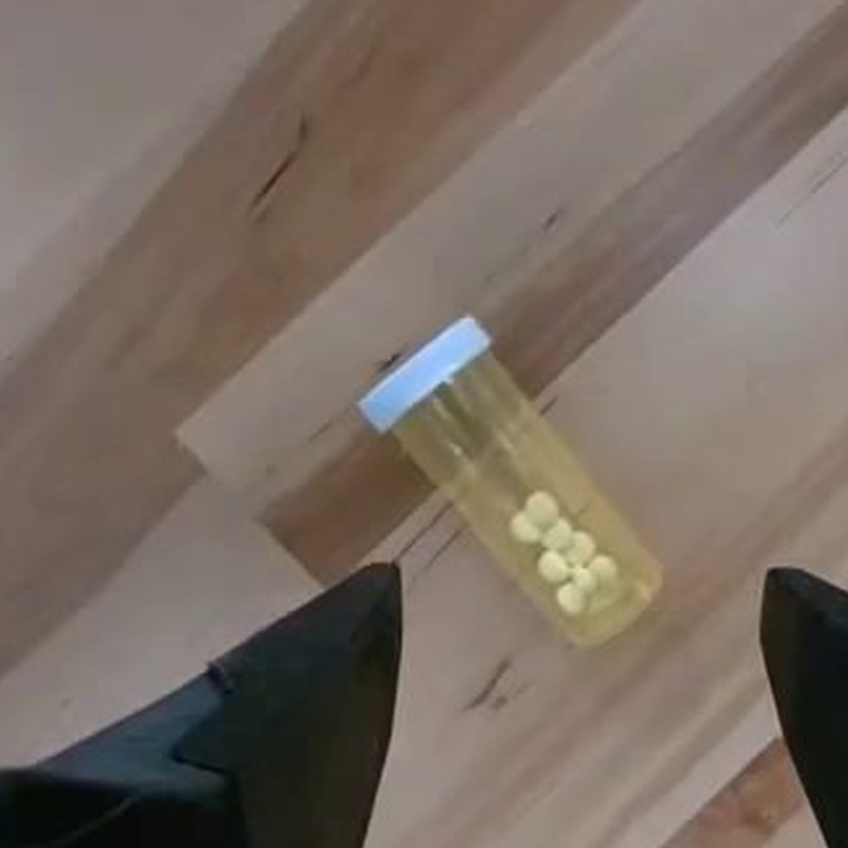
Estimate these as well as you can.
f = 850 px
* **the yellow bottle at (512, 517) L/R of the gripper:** left
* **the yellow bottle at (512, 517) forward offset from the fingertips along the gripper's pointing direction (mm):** 59
